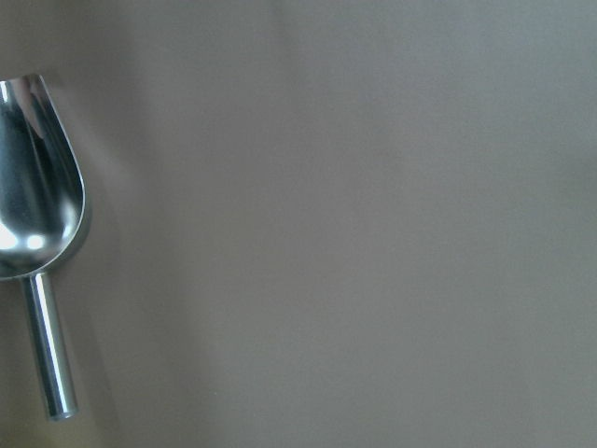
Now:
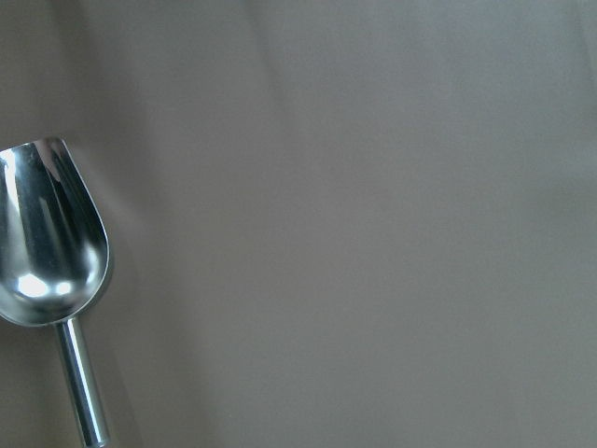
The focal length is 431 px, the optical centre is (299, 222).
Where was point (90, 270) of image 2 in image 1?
[66, 224]
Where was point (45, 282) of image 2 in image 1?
[15, 234]
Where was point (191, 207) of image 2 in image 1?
[181, 163]
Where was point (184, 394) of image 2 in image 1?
[164, 367]
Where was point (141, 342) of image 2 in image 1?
[120, 307]
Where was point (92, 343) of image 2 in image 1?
[67, 306]
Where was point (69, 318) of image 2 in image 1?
[38, 273]
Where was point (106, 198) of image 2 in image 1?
[89, 148]
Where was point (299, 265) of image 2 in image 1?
[297, 233]
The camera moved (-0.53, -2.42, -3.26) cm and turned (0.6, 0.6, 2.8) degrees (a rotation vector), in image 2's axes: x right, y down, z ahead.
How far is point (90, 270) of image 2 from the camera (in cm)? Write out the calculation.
Same point in image 1: (66, 224)
Lens distortion: small
With the camera's turn undone = (66, 224) rotated by (-0.6, -0.6, -2.8) degrees = (61, 240)
Parallax in y = 240 − 270 = -30 px
Pixels from centre = 240 − 222 = 18 px
Depth = (focal length × move down − pixels from centre × move ahead) / parallax = (431 × (-2.42) − 18 × (-3.26)) / (-30) = (-1043.02 − (-58.68)) / (-30) = -984.34 / (-30) = 32.8 cm
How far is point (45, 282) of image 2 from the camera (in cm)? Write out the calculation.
Same point in image 1: (15, 234)
Lens distortion: small
With the camera's turn undone = (15, 234) rotated by (-0.6, -0.6, -2.8) degrees = (9, 253)
Parallax in x = 9 − 45 = -36 px
Pixels from centre = 9 − 299 = -290 px
Depth = (focal length × move right − pixels from centre × move ahead) / parallax = (431 × (-0.53) − (-290) × (-3.26)) / (-36) = (-228.43 − 945.4) / (-36) = -1173.83 / (-36) = 32.6 cm
